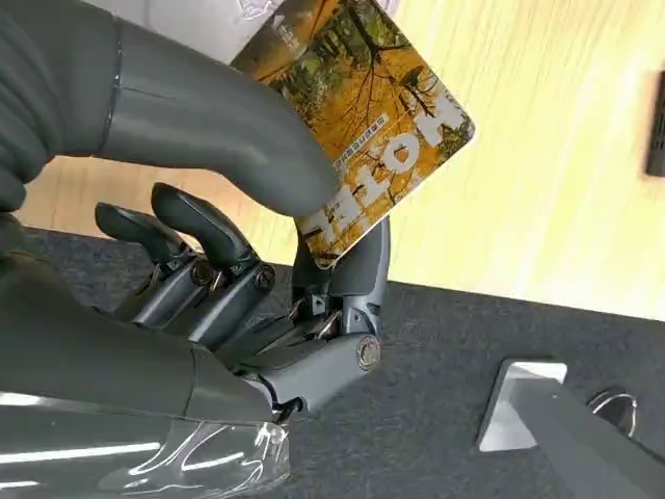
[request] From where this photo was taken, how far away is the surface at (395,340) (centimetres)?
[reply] 122
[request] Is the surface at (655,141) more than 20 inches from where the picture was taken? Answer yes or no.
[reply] No.
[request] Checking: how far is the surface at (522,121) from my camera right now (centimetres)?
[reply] 26
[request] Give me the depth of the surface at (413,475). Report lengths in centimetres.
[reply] 139
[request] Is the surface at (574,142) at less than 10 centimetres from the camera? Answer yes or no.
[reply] No.
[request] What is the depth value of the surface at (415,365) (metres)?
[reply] 1.27
